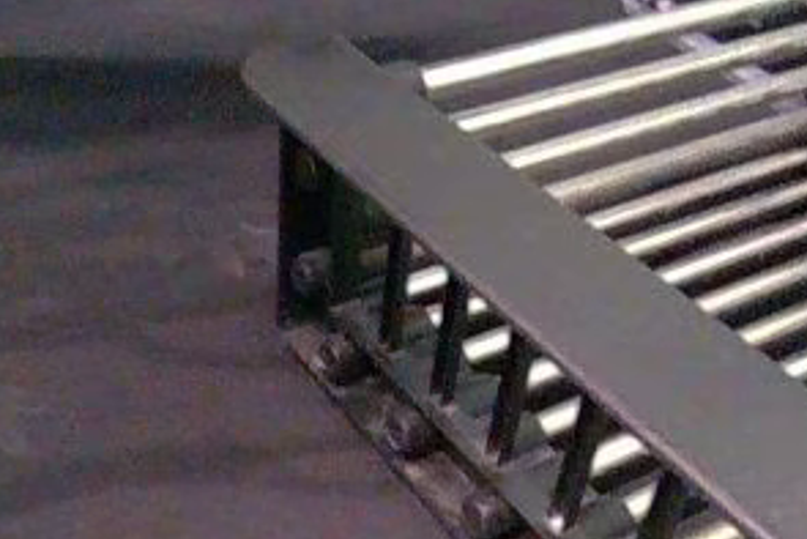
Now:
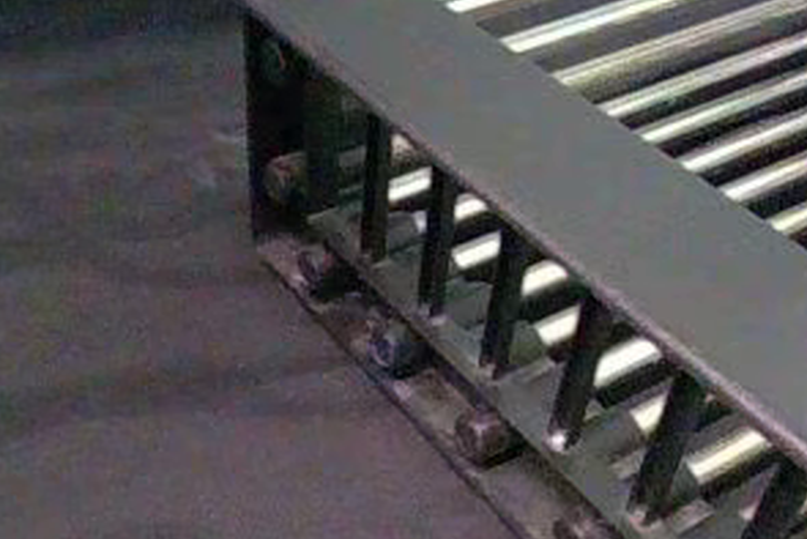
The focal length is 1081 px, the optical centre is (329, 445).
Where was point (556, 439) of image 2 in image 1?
[555, 521]
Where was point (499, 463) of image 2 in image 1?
out of view
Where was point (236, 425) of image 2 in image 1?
[259, 498]
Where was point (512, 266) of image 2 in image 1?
[519, 362]
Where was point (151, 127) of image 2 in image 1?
[185, 216]
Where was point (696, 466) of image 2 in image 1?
out of view
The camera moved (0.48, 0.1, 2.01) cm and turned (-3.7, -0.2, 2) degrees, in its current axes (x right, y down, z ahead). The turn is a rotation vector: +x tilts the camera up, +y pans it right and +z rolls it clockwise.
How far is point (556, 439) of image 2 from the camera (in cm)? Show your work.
Same point in image 1: (555, 521)
Lens distortion: small
Without the rotation = (555, 521) rotated by (3.7, 0.2, -2) degrees = (560, 443)
Disparity in x = 560 - 556 = 4 px, too small to triangulate
Depth ≈ 21.1 cm
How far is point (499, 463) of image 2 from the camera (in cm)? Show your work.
Same point in image 1: out of view, so can't triangulate
Depth ≈ 23.0 cm
